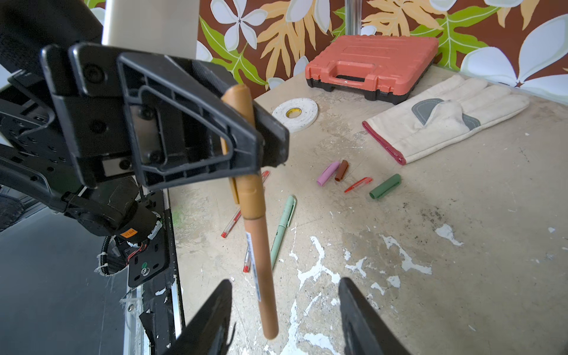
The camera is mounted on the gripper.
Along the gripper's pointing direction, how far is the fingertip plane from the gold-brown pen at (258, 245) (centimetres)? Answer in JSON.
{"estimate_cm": 1.6}
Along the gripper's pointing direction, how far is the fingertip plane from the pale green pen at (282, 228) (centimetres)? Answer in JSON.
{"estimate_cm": 19.7}
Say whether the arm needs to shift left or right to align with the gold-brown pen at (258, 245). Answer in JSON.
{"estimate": "left"}
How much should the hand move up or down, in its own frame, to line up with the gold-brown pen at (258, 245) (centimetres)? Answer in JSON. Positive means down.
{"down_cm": -1.1}
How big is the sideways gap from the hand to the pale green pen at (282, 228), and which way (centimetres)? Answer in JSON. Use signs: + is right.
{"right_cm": -0.3}
